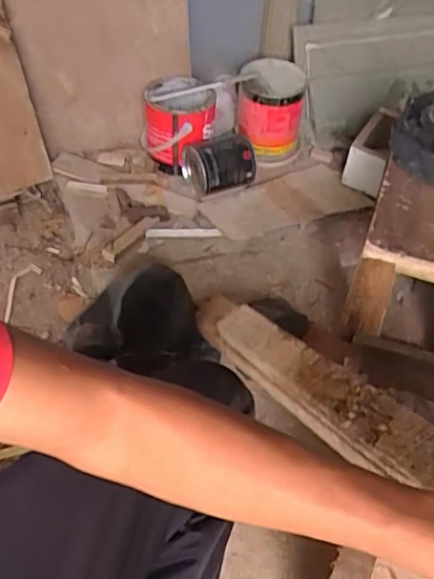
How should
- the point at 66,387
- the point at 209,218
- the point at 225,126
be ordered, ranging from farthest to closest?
1. the point at 225,126
2. the point at 209,218
3. the point at 66,387

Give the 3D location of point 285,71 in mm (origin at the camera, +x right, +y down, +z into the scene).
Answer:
(156, -496, 1325)

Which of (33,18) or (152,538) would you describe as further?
(33,18)

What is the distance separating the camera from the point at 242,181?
48.89 inches

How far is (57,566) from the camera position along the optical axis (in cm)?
47.8

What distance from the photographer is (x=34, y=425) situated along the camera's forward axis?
34.3 centimetres

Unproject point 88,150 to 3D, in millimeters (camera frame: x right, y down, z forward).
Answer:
(-289, -312, 1311)

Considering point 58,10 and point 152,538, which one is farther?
point 58,10

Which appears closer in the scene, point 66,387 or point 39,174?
point 66,387

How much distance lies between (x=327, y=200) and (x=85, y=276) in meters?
0.535

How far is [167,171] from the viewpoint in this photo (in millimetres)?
1298

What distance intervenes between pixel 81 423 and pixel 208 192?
0.913m

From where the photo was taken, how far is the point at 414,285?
3.582ft

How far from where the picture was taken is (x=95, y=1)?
122.9cm

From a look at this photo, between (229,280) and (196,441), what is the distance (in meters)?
0.728

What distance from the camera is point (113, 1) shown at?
4.029ft

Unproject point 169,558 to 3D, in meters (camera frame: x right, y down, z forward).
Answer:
(-0.045, 0.252, 0.545)

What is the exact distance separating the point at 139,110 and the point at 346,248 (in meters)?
0.566

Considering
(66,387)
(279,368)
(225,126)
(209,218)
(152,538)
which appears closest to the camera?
(66,387)

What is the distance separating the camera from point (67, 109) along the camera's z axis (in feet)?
4.146

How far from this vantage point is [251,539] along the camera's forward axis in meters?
0.769

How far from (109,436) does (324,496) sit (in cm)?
14.4

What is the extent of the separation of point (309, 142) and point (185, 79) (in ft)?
1.093
